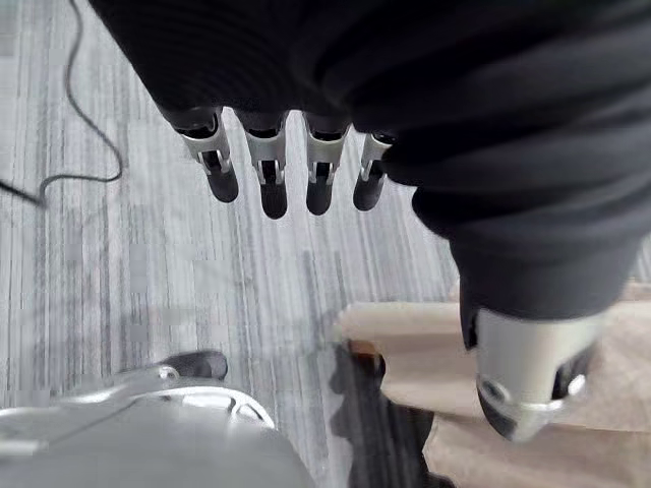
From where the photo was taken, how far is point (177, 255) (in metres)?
0.57

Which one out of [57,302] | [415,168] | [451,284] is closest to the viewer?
[415,168]

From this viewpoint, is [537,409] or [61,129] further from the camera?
[61,129]

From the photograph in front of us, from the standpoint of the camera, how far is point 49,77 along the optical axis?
57.7 centimetres

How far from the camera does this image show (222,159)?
15.0 centimetres

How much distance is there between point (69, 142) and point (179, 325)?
1.288 ft

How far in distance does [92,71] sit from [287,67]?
775 millimetres

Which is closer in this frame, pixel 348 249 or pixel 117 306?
pixel 117 306

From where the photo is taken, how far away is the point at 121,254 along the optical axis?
0.55m

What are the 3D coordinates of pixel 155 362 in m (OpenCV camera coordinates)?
(-0.303, 0.184, 0.523)

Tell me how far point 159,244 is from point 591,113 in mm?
635

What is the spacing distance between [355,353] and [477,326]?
580mm

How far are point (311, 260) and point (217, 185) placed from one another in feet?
1.59

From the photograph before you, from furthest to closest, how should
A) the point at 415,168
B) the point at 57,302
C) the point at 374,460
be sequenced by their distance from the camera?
the point at 374,460, the point at 57,302, the point at 415,168

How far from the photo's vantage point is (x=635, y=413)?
0.24m

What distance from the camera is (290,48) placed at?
2.42 inches

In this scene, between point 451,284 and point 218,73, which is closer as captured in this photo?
point 218,73

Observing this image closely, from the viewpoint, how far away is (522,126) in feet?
0.15

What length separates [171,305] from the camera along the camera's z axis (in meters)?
0.55

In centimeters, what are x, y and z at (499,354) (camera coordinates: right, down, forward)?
(4.2, 2.5, 7.8)

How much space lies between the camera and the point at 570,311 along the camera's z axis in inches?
2.48

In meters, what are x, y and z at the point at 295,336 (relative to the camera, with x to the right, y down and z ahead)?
(-0.075, 0.161, 0.601)

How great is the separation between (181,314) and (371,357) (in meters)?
0.38
